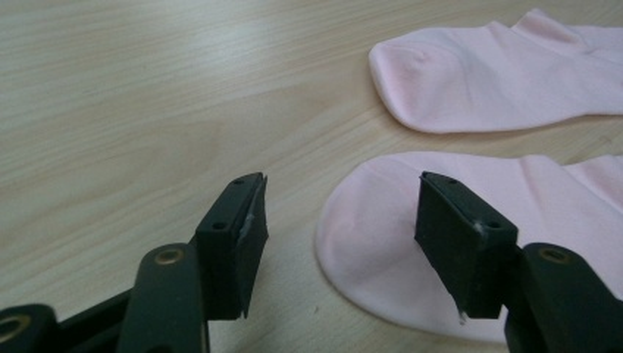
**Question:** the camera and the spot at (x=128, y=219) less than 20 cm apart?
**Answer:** Yes.

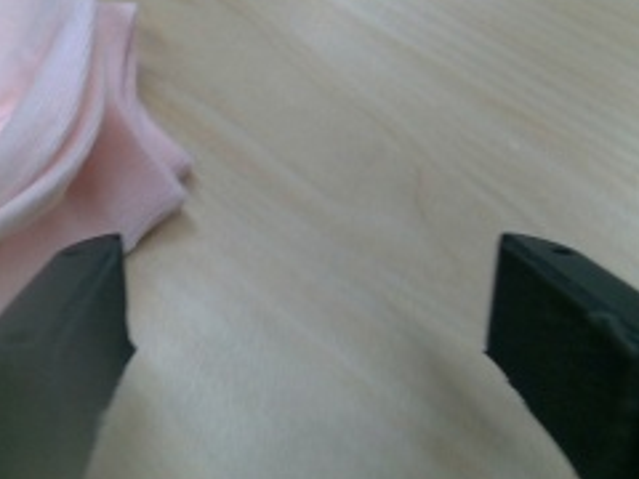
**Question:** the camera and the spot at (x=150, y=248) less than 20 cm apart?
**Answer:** Yes.

